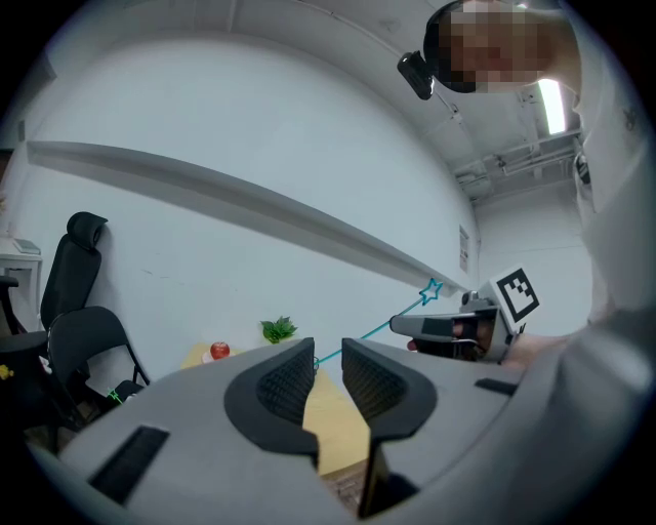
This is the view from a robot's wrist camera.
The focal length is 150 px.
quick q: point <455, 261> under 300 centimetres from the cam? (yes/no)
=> Yes
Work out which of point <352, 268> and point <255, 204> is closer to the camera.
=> Point <255, 204>
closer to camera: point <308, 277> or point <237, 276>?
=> Point <237, 276>
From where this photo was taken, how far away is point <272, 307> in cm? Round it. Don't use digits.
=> Seventy-four centimetres
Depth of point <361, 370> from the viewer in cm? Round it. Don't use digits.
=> Eight centimetres
